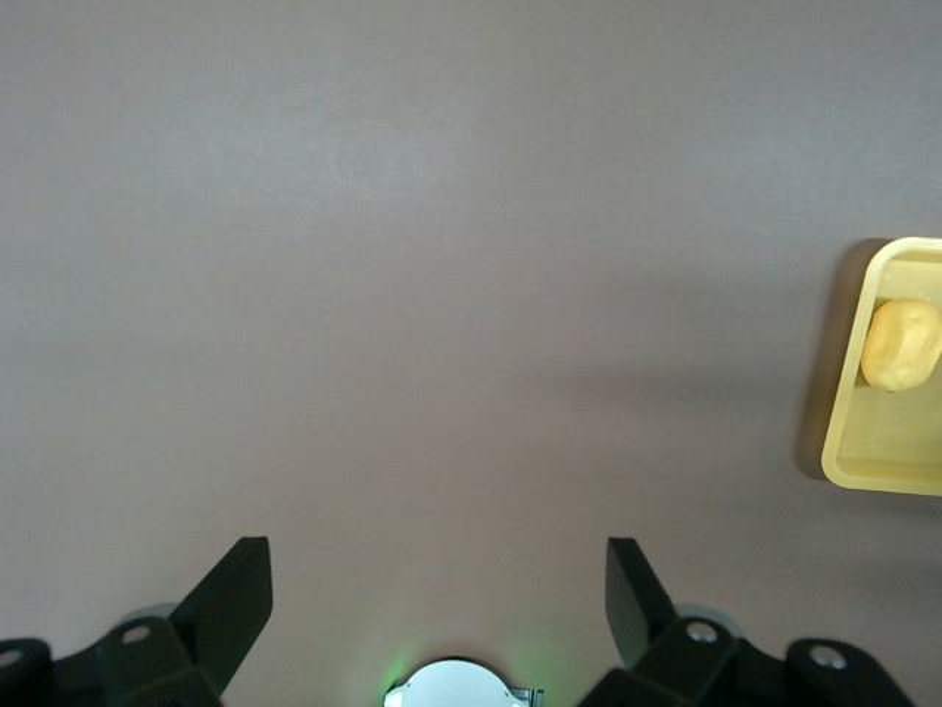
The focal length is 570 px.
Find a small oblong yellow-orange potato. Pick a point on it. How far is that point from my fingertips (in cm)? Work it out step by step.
Where the fingertips would meet: at (439, 575), depth ≈ 16.4 cm
Small oblong yellow-orange potato: at (901, 352), depth ≈ 54.6 cm
Forward = object depth − fingertip depth = 54.6 − 16.4 = 38.2 cm
Right of the fingertips ≈ 42.2 cm
Down from the fingertips ≈ -6.9 cm
Distance = √(forward² + right² + down²) = √(38.2² + 42.2² + (-6.9)²) = 57.3 cm
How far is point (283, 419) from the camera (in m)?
0.653
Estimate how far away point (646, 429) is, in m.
0.622
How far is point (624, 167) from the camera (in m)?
0.558
